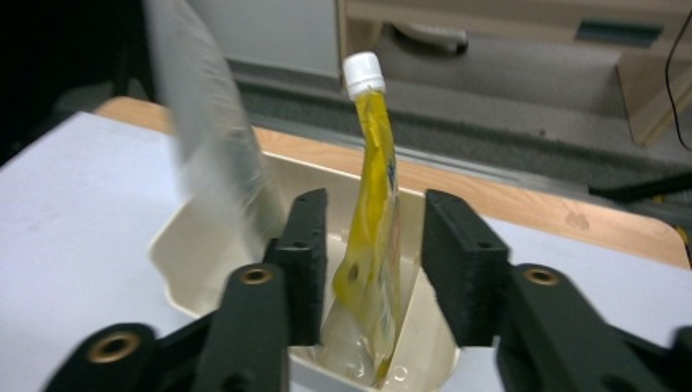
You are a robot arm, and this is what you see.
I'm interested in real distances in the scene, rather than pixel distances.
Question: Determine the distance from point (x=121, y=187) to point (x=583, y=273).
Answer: 51.1 cm.

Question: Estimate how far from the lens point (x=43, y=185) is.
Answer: 43.3 cm.

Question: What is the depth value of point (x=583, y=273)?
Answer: 33.3 cm.

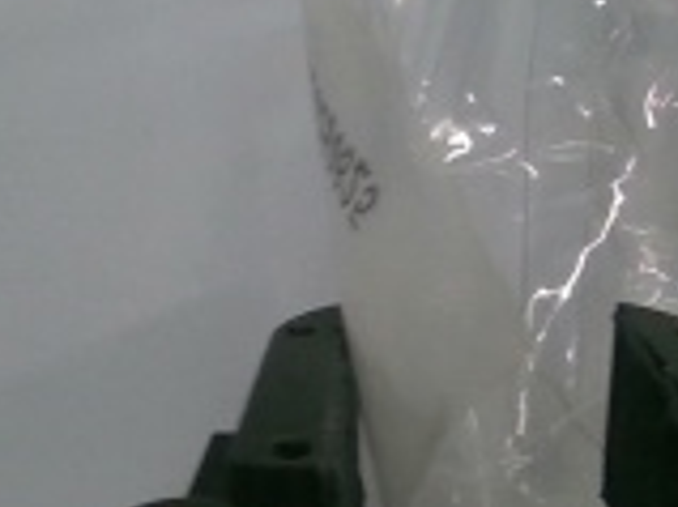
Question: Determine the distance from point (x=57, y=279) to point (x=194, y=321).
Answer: 1.9 cm.

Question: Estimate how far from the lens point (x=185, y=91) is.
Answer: 14.3 cm.

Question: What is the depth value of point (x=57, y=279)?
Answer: 12.4 cm.

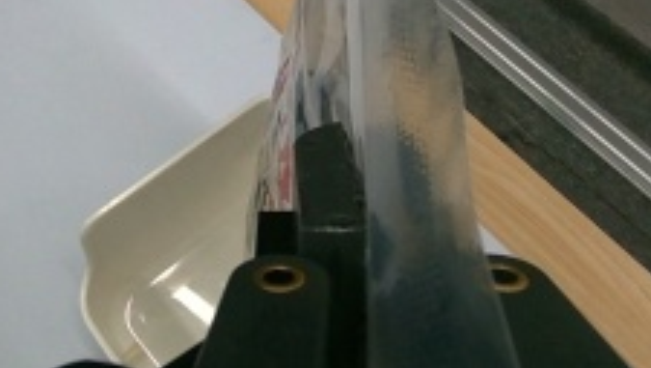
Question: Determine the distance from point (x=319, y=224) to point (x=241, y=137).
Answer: 23.2 cm.

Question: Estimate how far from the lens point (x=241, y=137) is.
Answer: 31.1 cm.

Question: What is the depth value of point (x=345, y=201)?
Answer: 8.9 cm.

